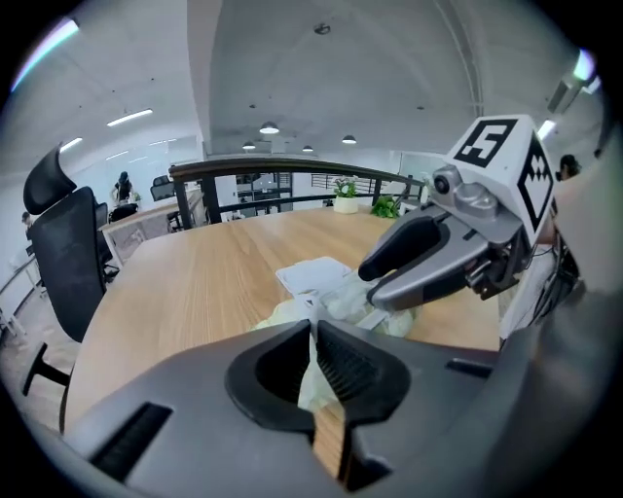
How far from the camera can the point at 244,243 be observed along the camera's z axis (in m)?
0.386

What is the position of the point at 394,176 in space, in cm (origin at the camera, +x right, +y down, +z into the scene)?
(87.2, -74.6, 131.1)

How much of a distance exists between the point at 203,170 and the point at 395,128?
5567mm

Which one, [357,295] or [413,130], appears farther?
[413,130]

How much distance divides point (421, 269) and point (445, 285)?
0.064 feet

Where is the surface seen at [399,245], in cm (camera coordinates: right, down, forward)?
(9.7, -0.3, 14.5)

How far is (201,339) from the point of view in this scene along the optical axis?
14.5 centimetres

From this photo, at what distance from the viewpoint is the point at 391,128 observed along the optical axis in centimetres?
359.2

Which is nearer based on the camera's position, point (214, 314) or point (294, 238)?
point (214, 314)

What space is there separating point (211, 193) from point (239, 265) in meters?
0.573

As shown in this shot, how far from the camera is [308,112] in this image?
3951mm

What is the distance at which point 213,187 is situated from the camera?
62.7cm

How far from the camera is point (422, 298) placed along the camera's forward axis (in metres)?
0.082

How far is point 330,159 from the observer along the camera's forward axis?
5951mm

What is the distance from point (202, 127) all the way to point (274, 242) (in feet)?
12.983

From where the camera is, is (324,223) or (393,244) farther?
(324,223)

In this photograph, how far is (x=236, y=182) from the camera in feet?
17.981
